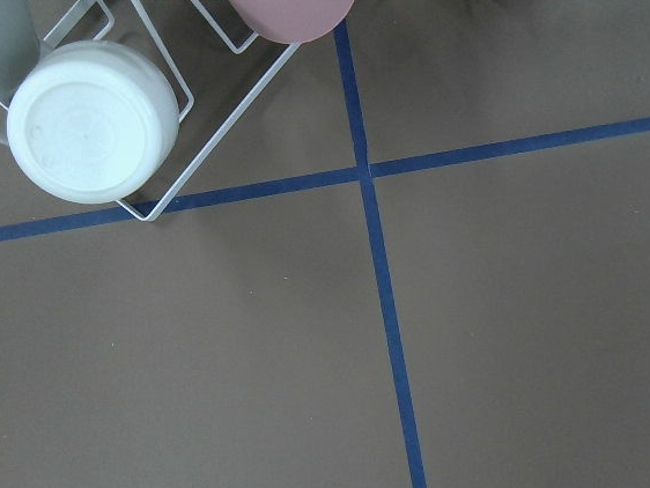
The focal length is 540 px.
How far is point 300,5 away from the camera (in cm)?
28.2

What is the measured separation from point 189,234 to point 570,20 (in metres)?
0.308

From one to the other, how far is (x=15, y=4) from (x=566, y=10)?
0.343 m

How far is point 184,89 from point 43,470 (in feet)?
0.912

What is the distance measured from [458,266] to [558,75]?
152 mm

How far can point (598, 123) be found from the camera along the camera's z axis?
375 mm

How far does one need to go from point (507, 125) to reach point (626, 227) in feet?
0.367

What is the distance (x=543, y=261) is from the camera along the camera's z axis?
0.376 m

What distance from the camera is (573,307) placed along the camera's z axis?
377mm

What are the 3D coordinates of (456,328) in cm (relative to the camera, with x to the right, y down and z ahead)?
(9.3, 6.0, 37.7)

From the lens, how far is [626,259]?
1.234ft

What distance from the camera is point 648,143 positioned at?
14.79 inches

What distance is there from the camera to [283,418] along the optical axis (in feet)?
1.237

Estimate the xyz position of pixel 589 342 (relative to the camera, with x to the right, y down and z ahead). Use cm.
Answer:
(18.8, 7.0, 37.7)

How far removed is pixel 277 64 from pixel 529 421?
306mm

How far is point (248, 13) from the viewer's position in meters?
0.290

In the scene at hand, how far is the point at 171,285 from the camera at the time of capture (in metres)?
0.376

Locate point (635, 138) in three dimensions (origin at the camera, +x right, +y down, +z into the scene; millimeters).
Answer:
(221, -75, 376)
